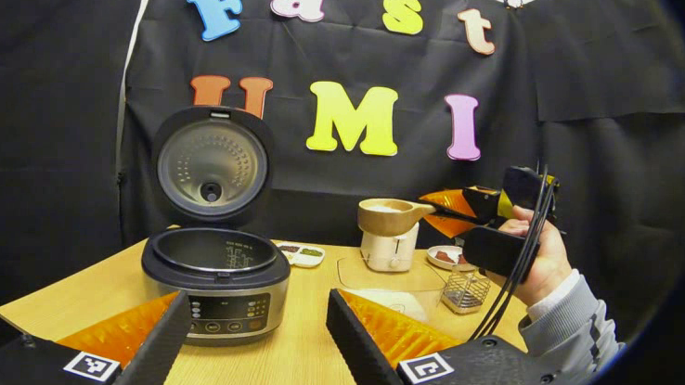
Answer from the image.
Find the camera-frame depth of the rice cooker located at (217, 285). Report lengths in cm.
33.0 centimeters
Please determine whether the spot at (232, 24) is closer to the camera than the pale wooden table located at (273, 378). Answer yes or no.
no
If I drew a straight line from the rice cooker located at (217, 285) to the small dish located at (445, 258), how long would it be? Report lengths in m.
0.741 meters
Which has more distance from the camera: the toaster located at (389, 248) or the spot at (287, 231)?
the spot at (287, 231)
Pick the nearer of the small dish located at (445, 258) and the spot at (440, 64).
the small dish located at (445, 258)
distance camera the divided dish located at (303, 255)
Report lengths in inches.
32.8 inches
